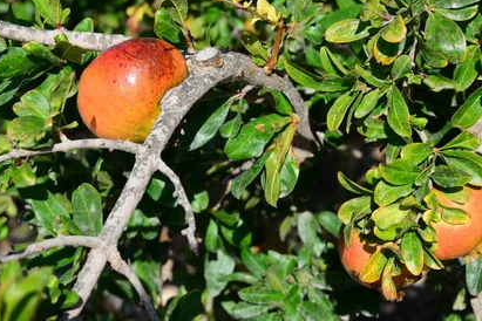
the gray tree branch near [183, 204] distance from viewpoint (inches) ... 28.0
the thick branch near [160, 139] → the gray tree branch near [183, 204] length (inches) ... 1.9
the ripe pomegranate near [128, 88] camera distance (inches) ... 29.4
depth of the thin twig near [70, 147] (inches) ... 28.5
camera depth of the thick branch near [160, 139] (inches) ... 27.3
